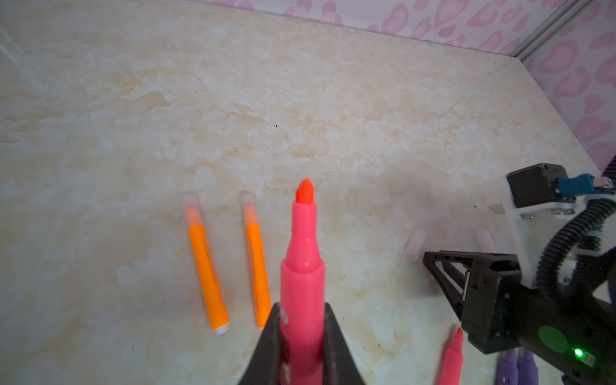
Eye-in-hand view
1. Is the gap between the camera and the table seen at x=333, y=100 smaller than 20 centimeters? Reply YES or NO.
NO
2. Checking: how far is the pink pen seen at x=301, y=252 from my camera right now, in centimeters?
6.7
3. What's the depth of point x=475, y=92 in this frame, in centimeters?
46.6
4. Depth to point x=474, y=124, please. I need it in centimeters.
42.0
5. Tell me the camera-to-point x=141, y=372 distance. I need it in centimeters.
18.0
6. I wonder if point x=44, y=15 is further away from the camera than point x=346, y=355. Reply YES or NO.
YES
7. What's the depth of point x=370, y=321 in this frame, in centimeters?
23.5
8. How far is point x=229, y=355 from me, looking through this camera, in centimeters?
19.7
